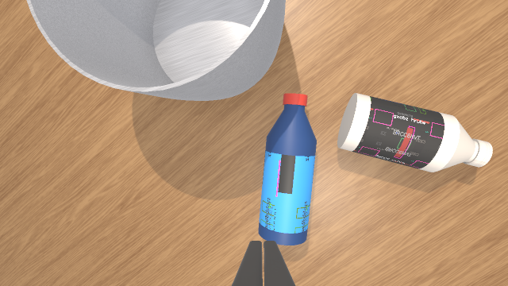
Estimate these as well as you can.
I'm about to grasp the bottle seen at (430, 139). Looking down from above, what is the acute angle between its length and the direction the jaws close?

16 degrees

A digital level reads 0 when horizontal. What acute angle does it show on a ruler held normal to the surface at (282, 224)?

88 degrees

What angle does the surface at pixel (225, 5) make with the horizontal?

0 degrees

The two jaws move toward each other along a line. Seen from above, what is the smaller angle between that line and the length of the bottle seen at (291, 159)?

84 degrees

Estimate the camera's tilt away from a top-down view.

10 degrees

